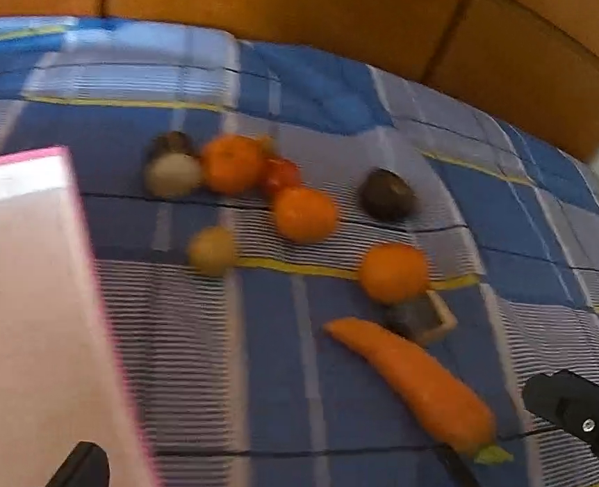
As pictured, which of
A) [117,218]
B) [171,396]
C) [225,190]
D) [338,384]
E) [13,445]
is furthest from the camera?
[225,190]

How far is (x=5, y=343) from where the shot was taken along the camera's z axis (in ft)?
0.52

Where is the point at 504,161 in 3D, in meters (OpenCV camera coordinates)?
(0.228, -0.100, 0.433)

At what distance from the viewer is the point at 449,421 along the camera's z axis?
0.598 ft

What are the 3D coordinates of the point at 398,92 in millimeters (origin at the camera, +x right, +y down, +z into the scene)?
(106, -163, 430)

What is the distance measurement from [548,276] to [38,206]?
0.39 metres

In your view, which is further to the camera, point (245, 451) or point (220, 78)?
point (220, 78)

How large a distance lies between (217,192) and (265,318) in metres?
0.10

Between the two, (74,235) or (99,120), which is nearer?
(74,235)

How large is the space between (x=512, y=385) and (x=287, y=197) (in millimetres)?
179

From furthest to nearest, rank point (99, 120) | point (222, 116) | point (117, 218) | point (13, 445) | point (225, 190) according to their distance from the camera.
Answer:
point (222, 116), point (99, 120), point (225, 190), point (117, 218), point (13, 445)

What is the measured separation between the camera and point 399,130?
391 millimetres

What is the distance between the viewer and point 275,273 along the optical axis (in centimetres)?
23.8

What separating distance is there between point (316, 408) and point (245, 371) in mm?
38

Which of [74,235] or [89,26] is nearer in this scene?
[74,235]

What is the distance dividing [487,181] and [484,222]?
0.229 ft

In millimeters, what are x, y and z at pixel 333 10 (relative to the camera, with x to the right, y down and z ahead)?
(42, -262, 425)

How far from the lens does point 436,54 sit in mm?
481

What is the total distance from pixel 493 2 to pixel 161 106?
1.332 ft

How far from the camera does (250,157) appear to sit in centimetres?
25.7

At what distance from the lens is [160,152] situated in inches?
9.37

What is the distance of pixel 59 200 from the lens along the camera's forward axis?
22.2cm

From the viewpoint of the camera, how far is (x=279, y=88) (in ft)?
1.18
